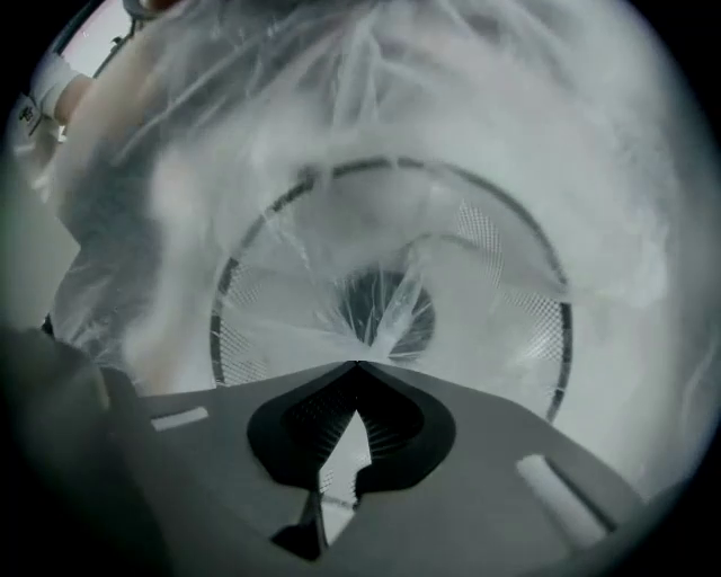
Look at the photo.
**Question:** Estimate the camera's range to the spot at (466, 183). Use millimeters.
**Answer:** 349 mm.

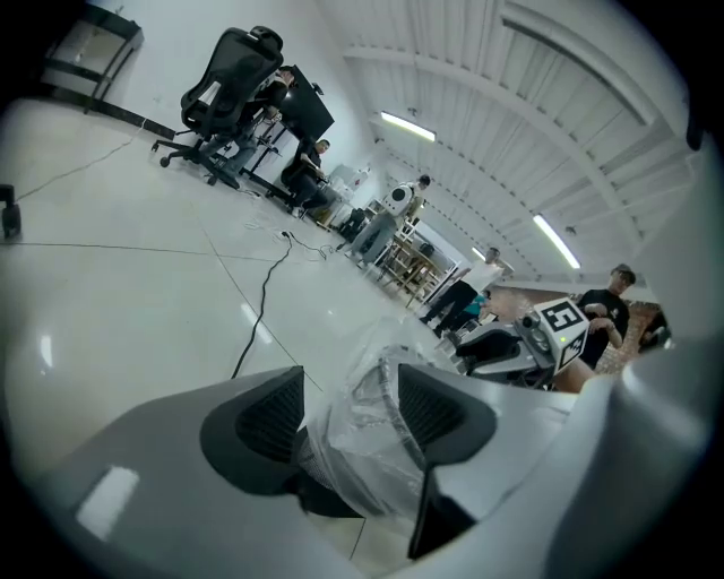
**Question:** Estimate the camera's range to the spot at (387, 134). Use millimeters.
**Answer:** 3354 mm.

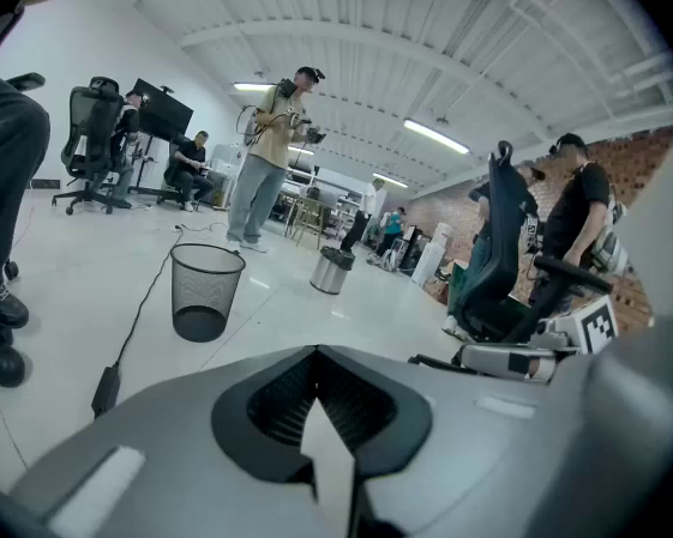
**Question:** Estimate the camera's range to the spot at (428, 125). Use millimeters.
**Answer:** 2601 mm.

